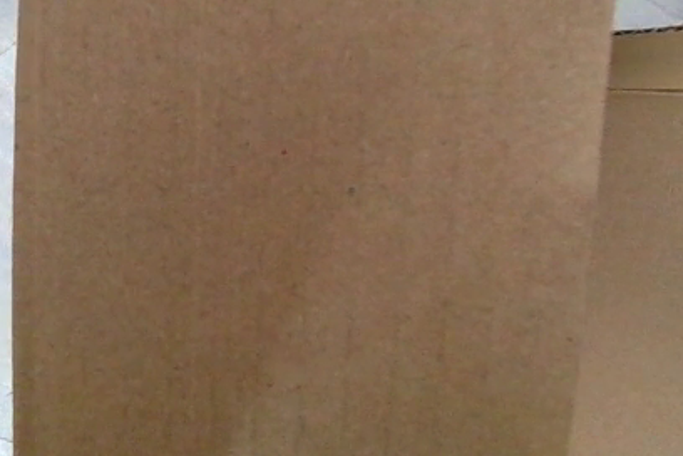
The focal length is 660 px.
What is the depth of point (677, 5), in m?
0.204
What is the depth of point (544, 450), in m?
0.058
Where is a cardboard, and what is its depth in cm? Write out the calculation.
Location: (312, 67)
Opposite edges: (15, 232), (588, 234)
Span in the image = sqrt((588 - 15)^2 + (234 - 232)^2) = 573 px
True span: about 4.9 cm
Distance from the camera = focal length * true span / span in the image = 660 * 4.9 / 573 = 5.6 cm
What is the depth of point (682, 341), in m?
0.212
